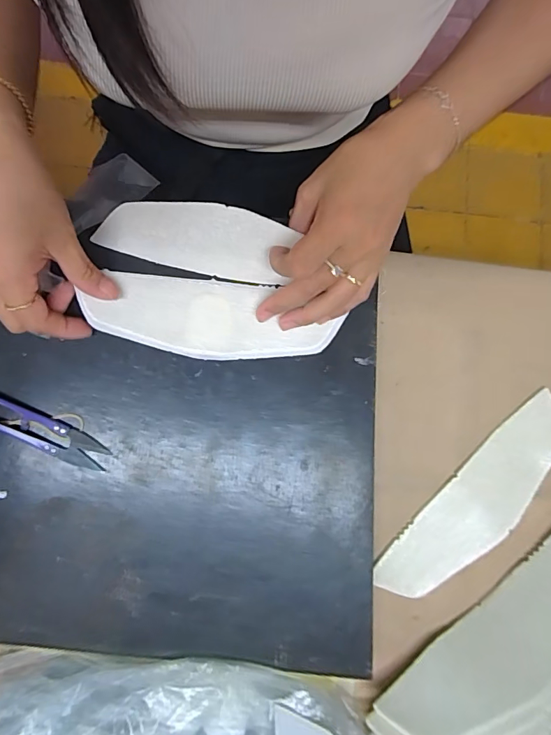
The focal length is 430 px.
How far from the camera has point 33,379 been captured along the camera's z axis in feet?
0.976

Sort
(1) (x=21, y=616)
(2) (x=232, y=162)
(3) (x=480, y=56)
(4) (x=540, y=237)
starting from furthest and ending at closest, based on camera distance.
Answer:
(4) (x=540, y=237) → (2) (x=232, y=162) → (1) (x=21, y=616) → (3) (x=480, y=56)

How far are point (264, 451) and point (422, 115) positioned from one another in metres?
0.249

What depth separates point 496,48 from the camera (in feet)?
0.869

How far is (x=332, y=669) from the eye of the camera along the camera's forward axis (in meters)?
0.317

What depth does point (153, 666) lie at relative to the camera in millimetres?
302

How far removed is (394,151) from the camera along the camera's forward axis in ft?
0.856

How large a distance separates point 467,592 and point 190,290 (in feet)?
0.963

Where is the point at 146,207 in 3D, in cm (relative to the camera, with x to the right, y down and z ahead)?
(-9.7, -12.0, 29.3)

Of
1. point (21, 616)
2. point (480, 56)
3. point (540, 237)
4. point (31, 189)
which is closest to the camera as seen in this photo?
point (31, 189)

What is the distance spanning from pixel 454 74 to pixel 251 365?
0.798ft

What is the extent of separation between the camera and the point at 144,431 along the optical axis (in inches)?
11.99

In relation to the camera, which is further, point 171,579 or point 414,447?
point 414,447

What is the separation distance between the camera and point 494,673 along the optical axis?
0.327 m

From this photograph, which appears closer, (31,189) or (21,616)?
(31,189)

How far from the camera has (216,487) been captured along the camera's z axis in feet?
1.020

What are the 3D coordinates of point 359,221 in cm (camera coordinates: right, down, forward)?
(4.9, -8.9, 24.8)

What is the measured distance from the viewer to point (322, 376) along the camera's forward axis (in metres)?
0.321

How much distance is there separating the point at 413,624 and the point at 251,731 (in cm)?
12.7

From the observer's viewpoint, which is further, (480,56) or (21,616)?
(21,616)

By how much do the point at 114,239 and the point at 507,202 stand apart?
119.4 cm

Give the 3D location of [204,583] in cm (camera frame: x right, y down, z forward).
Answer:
(-5.0, 13.7, 30.6)

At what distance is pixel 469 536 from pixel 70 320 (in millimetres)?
327
